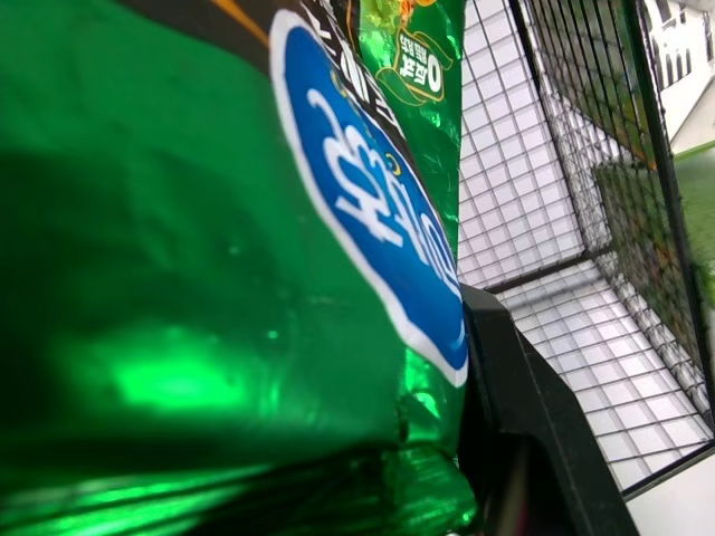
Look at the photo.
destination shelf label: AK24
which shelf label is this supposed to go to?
it should go to the shelf labelled AK24.
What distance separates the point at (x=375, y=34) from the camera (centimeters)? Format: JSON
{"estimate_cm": 10.5}
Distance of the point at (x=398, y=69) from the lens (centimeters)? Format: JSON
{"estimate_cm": 10.6}
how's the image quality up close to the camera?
a bit blurry with shiny glare
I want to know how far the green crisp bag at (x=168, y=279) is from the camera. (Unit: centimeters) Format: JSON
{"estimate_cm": 4.1}
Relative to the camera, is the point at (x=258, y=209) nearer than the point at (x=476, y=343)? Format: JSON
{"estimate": true}
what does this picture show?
a shiny green snack-style bag with a blue label is right up against the camera, with a black wire mesh basket behind it.
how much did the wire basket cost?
the photo can't tell you what it cost.
